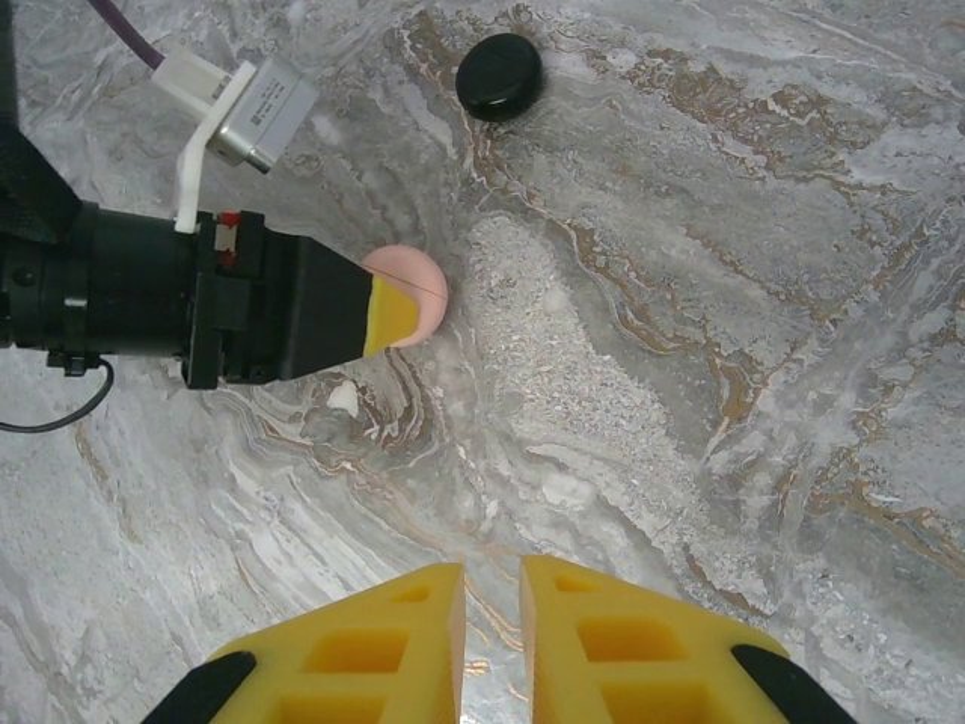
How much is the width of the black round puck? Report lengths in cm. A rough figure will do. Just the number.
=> 5
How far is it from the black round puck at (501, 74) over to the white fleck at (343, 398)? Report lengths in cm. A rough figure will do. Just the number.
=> 19
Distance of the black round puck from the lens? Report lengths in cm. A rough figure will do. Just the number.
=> 31
